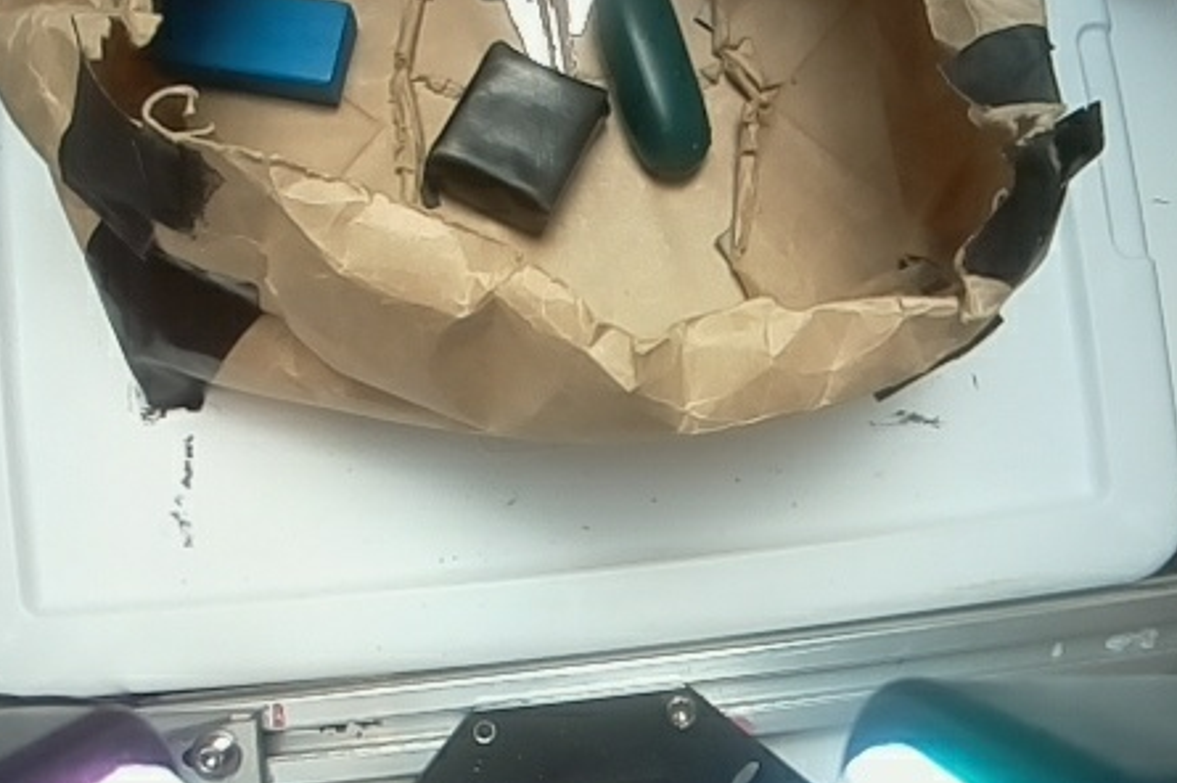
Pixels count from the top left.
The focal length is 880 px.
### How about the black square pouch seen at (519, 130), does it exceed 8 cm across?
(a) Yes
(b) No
(b) No

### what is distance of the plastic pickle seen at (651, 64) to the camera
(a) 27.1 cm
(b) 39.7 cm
(a) 27.1 cm

